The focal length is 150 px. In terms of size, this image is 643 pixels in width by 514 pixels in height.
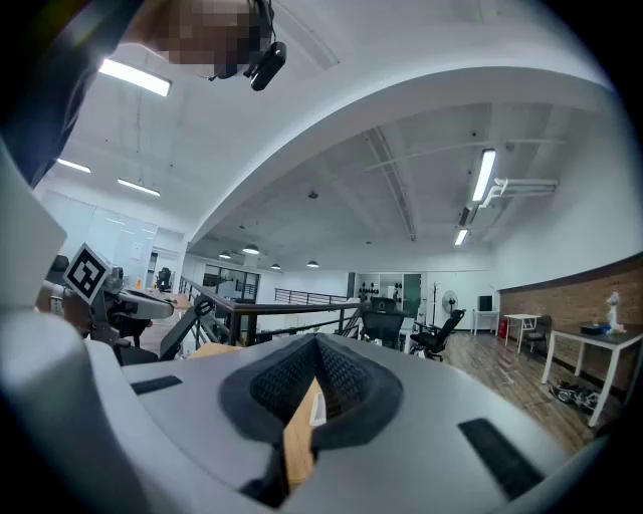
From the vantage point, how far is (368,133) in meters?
1.775

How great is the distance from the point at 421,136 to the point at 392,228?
10.777ft

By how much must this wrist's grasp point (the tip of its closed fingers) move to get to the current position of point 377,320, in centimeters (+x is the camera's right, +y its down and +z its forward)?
(71.2, 69.1, 158.5)

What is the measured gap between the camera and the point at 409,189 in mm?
2790

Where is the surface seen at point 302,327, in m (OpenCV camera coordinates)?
(-0.164, 0.714, 1.493)

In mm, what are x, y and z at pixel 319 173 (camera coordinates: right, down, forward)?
(26, -1713, 2786)

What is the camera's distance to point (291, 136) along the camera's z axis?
0.890 m

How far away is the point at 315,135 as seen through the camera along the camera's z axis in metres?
0.823

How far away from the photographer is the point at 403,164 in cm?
220.7

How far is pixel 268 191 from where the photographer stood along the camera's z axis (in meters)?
3.464

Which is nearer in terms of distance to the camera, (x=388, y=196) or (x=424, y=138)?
(x=424, y=138)

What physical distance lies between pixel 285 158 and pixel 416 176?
265.0cm

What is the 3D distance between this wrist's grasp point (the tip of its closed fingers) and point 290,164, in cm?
128.9

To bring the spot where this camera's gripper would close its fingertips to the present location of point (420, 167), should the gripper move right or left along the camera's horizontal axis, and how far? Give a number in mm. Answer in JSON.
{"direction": "right", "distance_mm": 1820}

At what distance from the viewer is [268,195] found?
142.45 inches

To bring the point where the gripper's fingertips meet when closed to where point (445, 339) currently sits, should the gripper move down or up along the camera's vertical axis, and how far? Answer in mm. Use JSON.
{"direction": "down", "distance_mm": 1232}

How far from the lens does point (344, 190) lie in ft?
10.526

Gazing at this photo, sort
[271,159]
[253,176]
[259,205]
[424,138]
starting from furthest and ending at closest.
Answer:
[259,205]
[424,138]
[253,176]
[271,159]

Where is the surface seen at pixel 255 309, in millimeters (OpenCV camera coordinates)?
(-478, 385, 1076)

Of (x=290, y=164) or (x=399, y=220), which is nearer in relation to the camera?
(x=290, y=164)

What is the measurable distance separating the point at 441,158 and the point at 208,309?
12.083 ft

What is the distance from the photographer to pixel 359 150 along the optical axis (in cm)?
213.7

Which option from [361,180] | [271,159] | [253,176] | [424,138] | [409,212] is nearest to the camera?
[271,159]

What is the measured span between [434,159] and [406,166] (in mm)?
505

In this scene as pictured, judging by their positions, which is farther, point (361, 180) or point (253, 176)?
point (361, 180)

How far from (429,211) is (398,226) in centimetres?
118.9

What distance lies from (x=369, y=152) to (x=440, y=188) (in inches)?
69.94
